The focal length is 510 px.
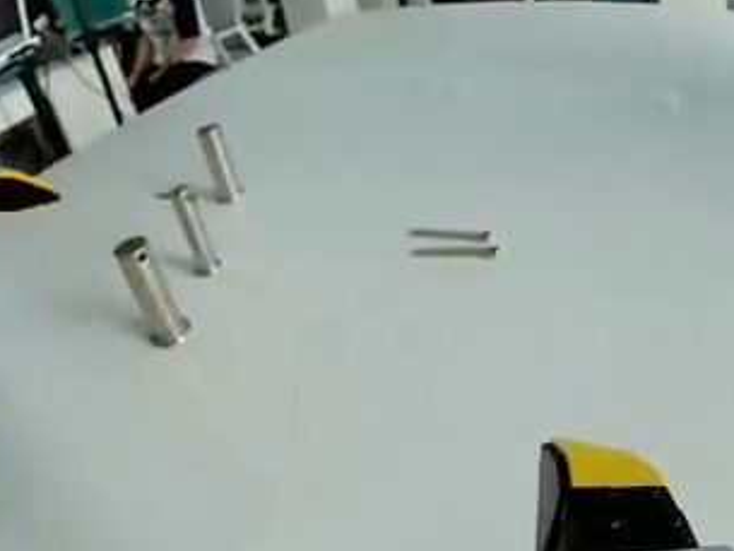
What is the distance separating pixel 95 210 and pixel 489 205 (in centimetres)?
37.1

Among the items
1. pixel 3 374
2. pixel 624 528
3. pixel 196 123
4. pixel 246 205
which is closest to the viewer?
pixel 624 528

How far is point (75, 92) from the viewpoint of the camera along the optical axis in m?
1.908

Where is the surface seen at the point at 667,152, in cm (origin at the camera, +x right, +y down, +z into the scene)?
(25.3, -8.8, 35.8)

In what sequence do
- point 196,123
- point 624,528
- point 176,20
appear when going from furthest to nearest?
point 176,20 > point 196,123 > point 624,528

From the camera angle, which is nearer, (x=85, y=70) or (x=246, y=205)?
(x=246, y=205)

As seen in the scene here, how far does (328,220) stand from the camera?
36.4cm

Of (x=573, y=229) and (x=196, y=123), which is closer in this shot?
(x=573, y=229)

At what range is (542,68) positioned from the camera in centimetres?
56.4

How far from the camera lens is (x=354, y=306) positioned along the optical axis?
0.931 feet

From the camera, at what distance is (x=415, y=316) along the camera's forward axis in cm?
27.0

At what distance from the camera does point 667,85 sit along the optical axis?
47.0 centimetres

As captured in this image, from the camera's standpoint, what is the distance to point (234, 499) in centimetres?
19.3

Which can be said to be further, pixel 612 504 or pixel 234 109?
pixel 234 109

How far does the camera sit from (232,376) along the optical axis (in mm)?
251

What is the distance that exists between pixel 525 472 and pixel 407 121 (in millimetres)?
383

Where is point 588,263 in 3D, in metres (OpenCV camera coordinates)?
(0.130, -0.004, 0.278)

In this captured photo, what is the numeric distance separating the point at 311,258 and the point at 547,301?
0.496 feet

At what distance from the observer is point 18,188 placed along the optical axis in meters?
0.252

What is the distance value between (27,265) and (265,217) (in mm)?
227

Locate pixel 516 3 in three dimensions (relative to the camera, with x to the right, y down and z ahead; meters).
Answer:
(0.347, -0.550, 0.940)

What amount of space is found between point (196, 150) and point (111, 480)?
1.370 feet

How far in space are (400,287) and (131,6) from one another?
6.626 feet
